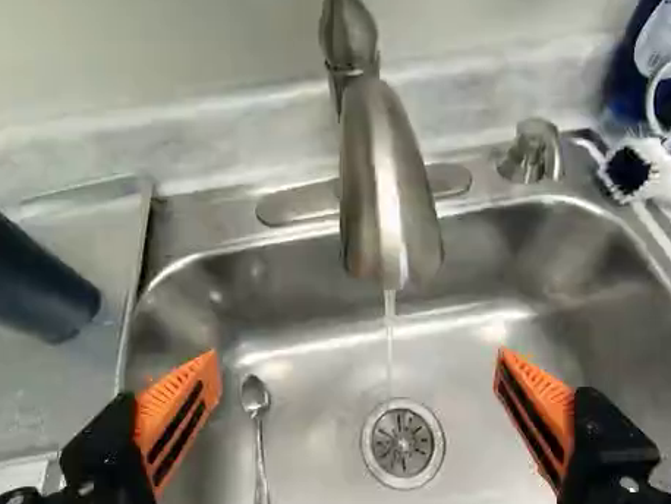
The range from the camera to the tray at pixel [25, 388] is 13.3 inches.
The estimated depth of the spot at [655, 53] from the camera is 14.1 inches.
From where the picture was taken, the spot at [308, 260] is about 17.3 inches away.
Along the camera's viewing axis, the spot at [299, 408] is 19.6 inches out.
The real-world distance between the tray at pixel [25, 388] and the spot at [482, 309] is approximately 22.6 inches.
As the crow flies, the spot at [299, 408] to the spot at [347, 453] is 3.6 inches.
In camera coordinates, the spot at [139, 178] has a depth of 18.1 inches.
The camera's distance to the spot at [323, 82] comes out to 16.5 inches.
